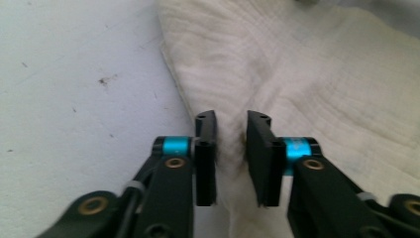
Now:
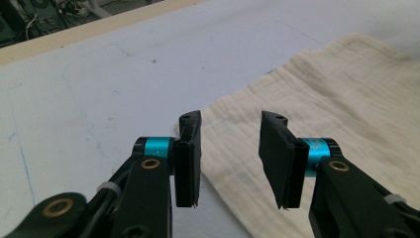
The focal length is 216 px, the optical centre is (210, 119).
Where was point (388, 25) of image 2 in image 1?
out of view
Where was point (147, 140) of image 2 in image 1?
on the gripper
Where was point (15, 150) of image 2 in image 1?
out of view
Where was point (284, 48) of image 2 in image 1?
out of view
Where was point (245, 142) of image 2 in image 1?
[80, 85]
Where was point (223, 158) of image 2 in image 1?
[48, 109]
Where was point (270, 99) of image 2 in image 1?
[119, 31]
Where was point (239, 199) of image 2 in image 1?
[64, 153]
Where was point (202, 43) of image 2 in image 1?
out of view
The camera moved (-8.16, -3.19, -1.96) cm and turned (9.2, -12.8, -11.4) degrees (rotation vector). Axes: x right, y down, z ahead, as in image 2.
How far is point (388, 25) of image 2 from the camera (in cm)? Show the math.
Match in image 1: out of view, so can't triangulate
Depth ≈ 31.1 cm
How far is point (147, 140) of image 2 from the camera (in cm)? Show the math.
Match in image 1: it moves with the camera, so can't triangulate
Depth ≈ 8.3 cm
